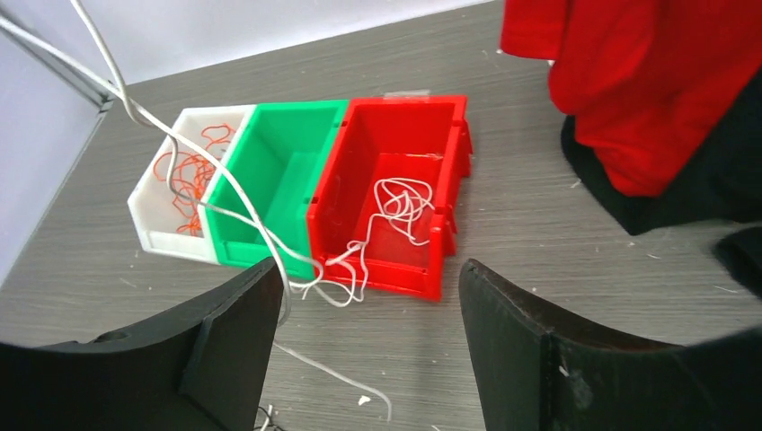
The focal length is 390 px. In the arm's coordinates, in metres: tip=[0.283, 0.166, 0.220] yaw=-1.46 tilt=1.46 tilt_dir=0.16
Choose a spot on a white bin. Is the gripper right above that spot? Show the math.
White bin: pixel (157, 217)
Going straight down, the gripper lands at: (457, 373)
Error right in the image ≈ -0.327 m
Error up in the image ≈ 0.187 m
Image right, in the arm's axes = (cos(yaw), sin(yaw)) = (cos(-1.46), sin(-1.46)) = (0.111, -0.994)
Image up, in the arm's axes = (-sin(yaw), cos(yaw)) = (0.994, 0.111)
Move = error right · image right + error up · image up = -0.327 · (0.111, -0.994) + 0.187 · (0.994, 0.111) = (0.150, 0.346) m
Target = tip + move = (0.283, 0.166) + (0.150, 0.346) = (0.433, 0.512) m
Distance to move = √(0.150² + 0.346²) = 0.377 m
Lined up (within 0.02 m)? 0.377 ≥ 0.02, so no
